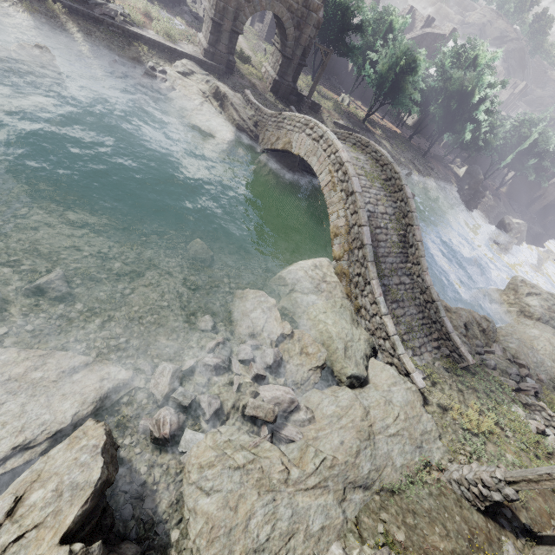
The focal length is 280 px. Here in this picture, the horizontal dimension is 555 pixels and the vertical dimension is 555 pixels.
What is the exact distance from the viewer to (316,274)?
11.6 metres

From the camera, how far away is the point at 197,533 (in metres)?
4.97

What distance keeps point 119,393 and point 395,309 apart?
33.8 feet

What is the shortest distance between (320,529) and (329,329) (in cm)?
517

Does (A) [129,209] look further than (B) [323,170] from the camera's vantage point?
No

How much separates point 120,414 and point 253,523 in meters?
3.53

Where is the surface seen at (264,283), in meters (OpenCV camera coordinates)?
(-0.56, 0.24, 11.60)

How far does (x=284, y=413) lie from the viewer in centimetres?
743

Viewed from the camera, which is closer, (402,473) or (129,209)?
(402,473)

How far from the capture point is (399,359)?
9906mm

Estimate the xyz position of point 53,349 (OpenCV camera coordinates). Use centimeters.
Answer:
(-535, 171, 662)

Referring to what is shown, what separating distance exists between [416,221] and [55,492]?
569 inches

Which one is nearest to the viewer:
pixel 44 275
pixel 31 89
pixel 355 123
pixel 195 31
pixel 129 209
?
pixel 44 275

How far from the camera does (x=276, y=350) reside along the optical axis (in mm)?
8414

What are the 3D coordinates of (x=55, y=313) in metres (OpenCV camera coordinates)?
(-5.81, 0.94, 7.27)

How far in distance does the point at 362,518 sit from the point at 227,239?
10459mm

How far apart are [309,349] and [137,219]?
8.39 meters

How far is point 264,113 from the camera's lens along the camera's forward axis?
666 inches

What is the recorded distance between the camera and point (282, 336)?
30.0 ft

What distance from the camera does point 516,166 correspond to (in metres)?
48.2

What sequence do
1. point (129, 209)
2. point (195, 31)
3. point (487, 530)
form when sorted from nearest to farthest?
1. point (487, 530)
2. point (129, 209)
3. point (195, 31)

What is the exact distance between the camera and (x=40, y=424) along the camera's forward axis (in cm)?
516

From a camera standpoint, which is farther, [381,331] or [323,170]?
[323,170]
